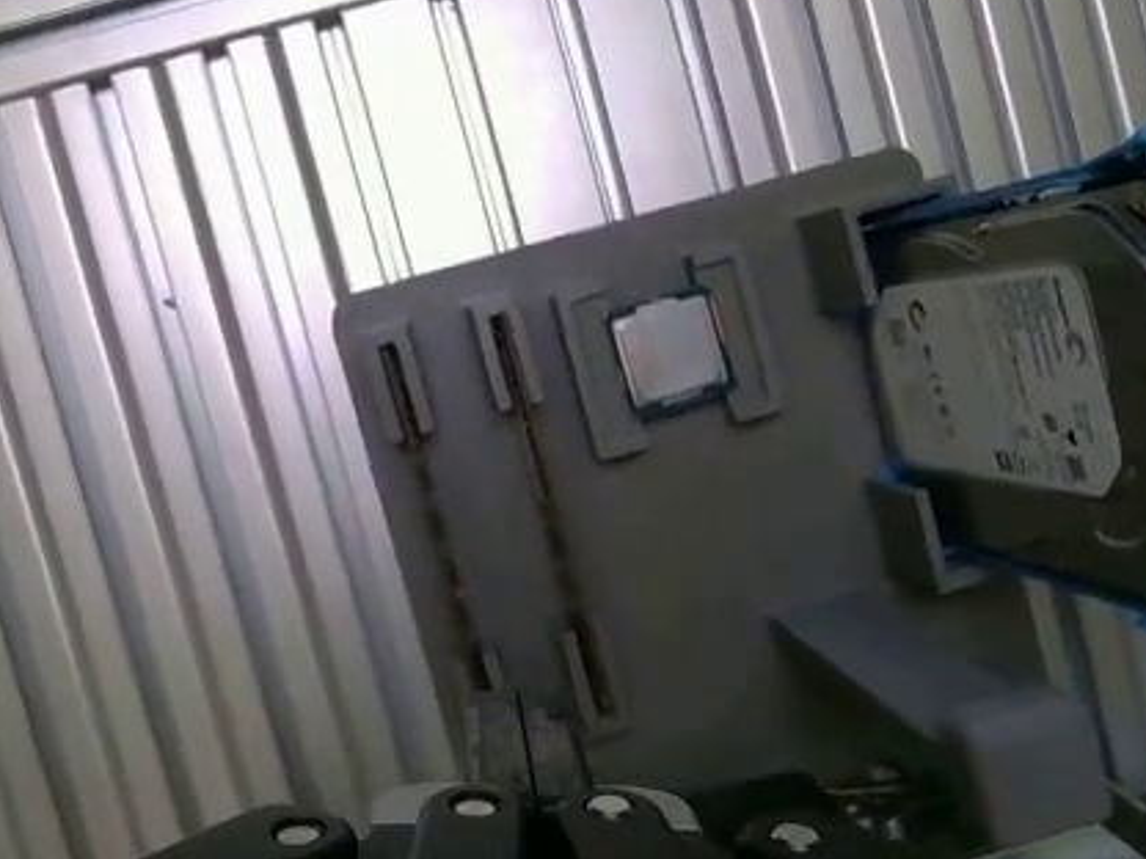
the grey parts fixture at (714, 541) depth from viewpoint	14.5 in.
the small square chip physical width	1.3 in.
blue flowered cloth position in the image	Not visible.
